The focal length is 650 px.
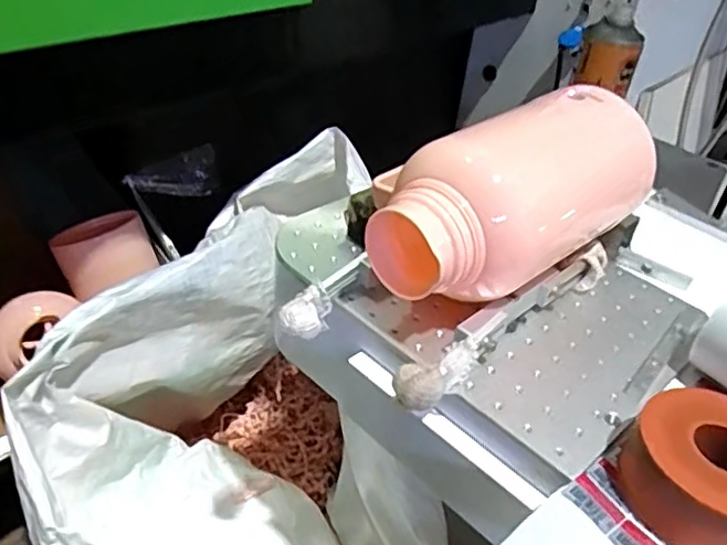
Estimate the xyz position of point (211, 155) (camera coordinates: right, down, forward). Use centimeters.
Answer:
(-24.0, -18.6, 102.9)

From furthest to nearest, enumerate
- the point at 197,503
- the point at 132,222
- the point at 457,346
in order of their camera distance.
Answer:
the point at 132,222, the point at 197,503, the point at 457,346

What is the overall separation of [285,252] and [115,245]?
1.433 ft

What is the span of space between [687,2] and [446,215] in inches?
48.52

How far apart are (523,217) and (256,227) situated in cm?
52.4

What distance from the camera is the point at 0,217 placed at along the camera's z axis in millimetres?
984

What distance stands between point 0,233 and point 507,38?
1060 mm

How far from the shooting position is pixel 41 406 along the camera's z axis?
72.0cm

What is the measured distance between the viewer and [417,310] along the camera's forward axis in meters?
0.531

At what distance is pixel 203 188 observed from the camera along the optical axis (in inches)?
41.81

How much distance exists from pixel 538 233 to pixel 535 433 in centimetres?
15.2

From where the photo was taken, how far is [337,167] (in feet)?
3.592

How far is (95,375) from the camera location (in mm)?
768

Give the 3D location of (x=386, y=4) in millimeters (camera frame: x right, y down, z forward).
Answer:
(37, -439, 1068)

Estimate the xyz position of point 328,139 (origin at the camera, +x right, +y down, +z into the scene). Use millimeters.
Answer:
(-57, -220, 1074)

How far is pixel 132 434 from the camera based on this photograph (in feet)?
2.748

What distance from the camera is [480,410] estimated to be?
1.506ft

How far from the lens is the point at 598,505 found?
1.319 feet

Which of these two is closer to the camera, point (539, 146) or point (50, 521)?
point (539, 146)

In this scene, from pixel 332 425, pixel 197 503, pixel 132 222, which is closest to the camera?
pixel 197 503

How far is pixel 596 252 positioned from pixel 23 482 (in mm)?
573

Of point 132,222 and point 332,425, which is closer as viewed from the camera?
point 132,222

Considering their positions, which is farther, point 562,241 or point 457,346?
point 562,241
